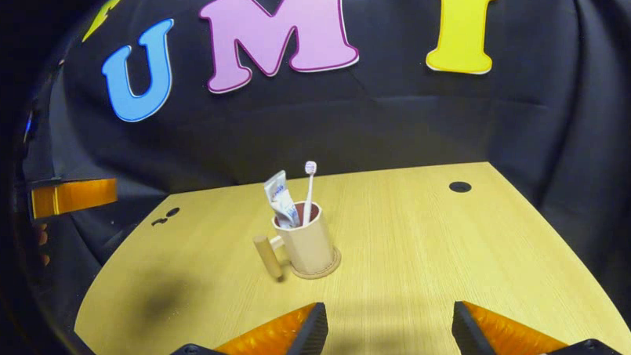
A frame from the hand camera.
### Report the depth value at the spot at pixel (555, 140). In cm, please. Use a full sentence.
The spot at pixel (555, 140) is at a depth of 44.6 centimeters.

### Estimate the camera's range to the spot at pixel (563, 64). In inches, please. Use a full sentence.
Measured from the camera, the spot at pixel (563, 64) is 13.7 inches away.

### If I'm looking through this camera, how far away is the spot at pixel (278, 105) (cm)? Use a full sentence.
In camera coordinates, the spot at pixel (278, 105) has a depth of 59.6 centimeters.

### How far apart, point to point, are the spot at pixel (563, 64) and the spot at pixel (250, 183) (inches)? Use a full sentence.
The 3D distance between the spot at pixel (563, 64) and the spot at pixel (250, 183) comes to 39.4 inches.

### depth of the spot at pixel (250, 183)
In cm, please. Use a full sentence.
Seen from the camera, the spot at pixel (250, 183) lies at a depth of 76.6 centimeters.

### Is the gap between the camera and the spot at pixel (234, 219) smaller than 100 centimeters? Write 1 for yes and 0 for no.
1

